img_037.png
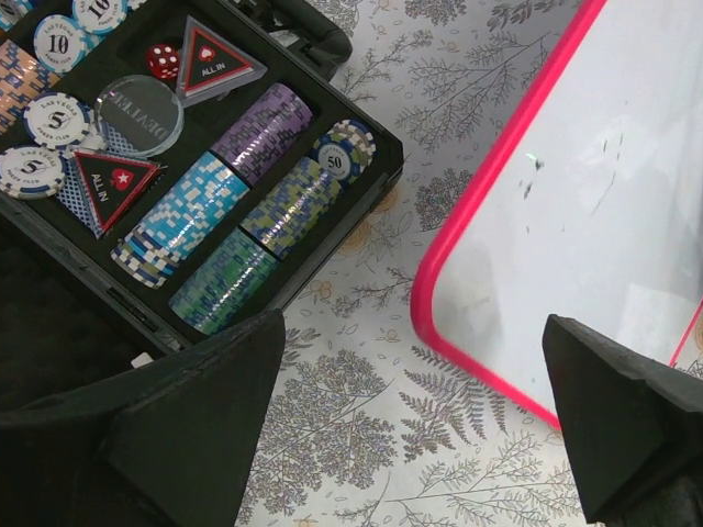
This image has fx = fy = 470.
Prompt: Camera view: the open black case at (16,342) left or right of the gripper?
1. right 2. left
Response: 2.

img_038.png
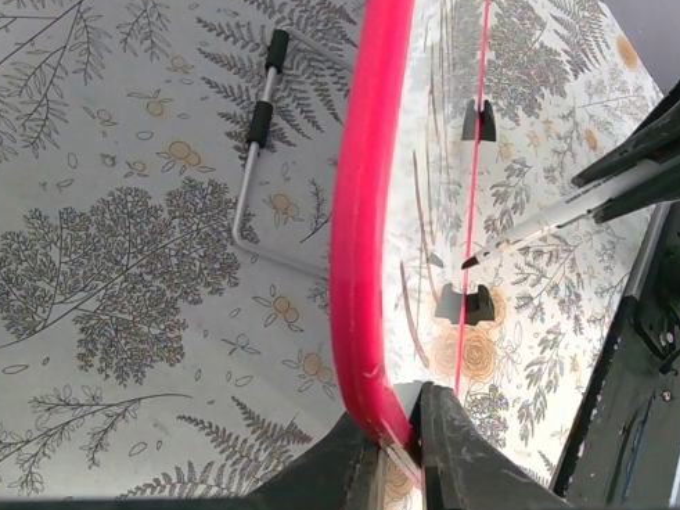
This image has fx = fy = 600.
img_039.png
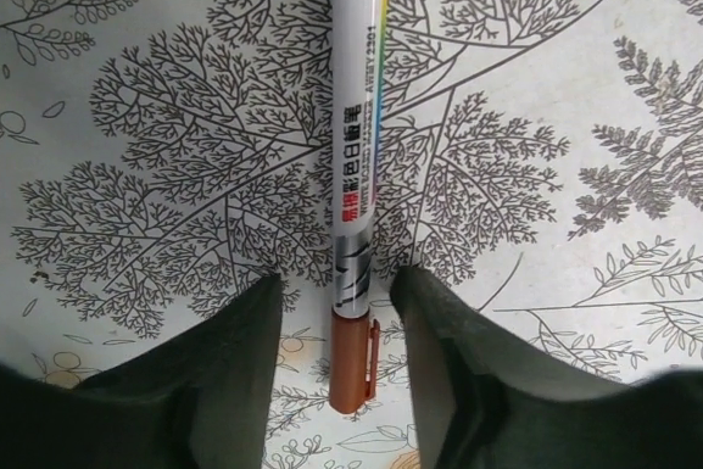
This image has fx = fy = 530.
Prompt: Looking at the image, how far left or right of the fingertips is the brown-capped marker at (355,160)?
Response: right 0.003 meters

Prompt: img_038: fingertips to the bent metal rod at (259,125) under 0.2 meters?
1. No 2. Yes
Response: 1.

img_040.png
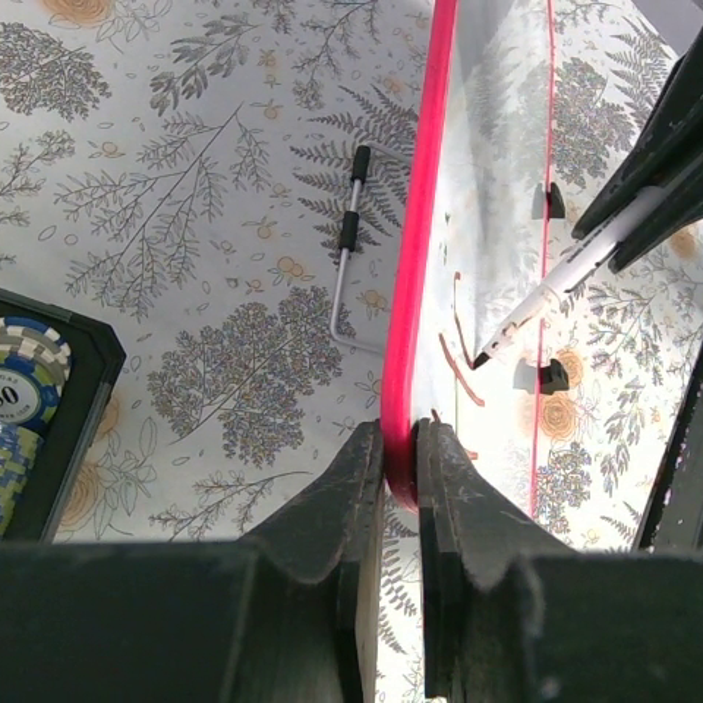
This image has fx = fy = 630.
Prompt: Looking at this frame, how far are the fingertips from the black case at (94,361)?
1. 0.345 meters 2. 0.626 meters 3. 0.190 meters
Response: 3.

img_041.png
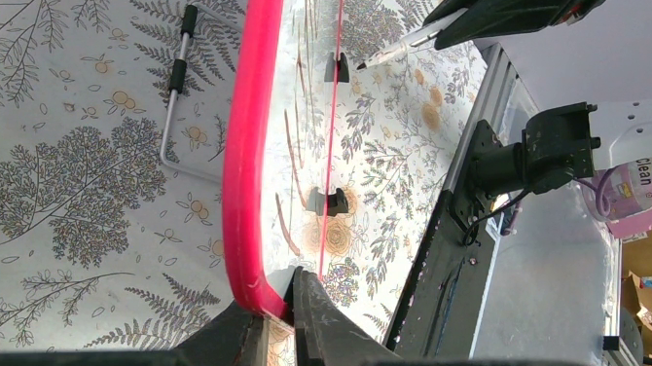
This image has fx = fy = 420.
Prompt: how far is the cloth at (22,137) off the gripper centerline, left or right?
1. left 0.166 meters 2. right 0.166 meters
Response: 1.

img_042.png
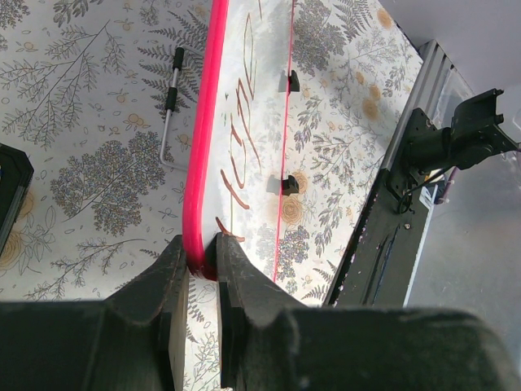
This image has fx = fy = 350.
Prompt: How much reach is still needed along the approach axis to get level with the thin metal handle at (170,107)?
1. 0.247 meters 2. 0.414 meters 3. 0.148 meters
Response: 1.

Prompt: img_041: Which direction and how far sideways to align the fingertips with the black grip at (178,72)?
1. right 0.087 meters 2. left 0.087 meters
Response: 2.

